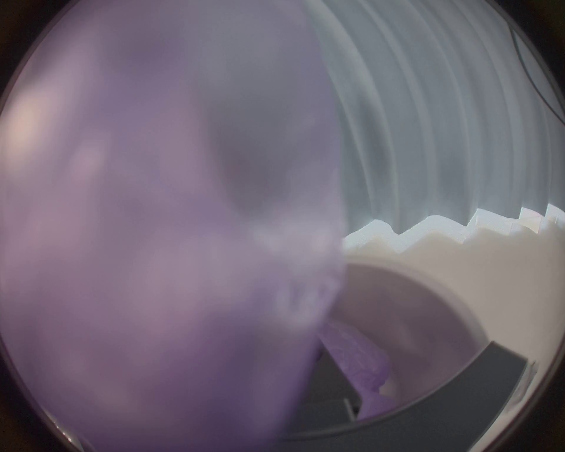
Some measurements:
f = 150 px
Let me know the depth of the spot at <362, 235>. (Unit: meters) A rough figure will do. Format: JSON -> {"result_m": 0.50}
